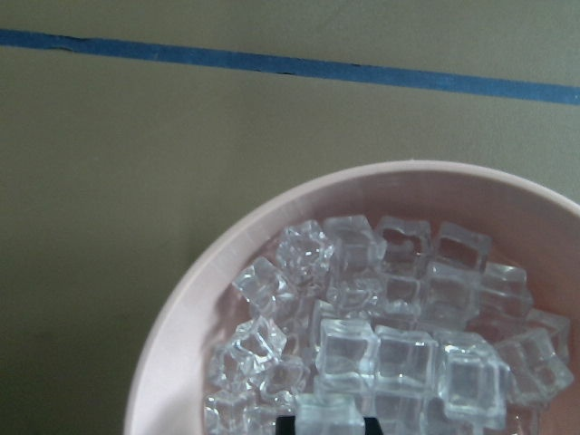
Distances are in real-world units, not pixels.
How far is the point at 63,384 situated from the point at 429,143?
252 mm

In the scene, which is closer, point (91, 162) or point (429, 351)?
point (429, 351)

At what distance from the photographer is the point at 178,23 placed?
24.6cm

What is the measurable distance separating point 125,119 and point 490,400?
9.24 inches

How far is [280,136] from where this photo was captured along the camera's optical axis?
241mm

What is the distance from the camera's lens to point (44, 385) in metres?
0.243

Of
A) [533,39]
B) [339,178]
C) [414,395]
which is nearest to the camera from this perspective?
[339,178]

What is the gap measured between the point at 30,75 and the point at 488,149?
27.0cm

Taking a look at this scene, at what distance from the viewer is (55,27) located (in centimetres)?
24.8

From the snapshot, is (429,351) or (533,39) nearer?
(429,351)

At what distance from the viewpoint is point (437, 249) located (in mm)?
192

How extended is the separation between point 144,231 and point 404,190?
154mm

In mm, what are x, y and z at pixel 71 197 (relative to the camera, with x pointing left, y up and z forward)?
(129, 11, 246)

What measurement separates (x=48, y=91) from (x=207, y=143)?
0.100m

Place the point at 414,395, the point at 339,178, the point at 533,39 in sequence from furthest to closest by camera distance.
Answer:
the point at 533,39
the point at 414,395
the point at 339,178

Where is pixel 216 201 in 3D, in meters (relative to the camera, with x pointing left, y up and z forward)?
(0.043, 0.008, 0.242)

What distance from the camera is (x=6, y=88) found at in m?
0.249

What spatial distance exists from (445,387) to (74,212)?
0.217 metres

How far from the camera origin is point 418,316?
0.607 ft

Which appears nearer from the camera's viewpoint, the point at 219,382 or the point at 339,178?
the point at 339,178

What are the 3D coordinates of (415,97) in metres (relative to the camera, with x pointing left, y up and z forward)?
(-0.071, 0.068, 0.239)

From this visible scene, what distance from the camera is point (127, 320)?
24.2 cm

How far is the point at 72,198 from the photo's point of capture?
24.6cm
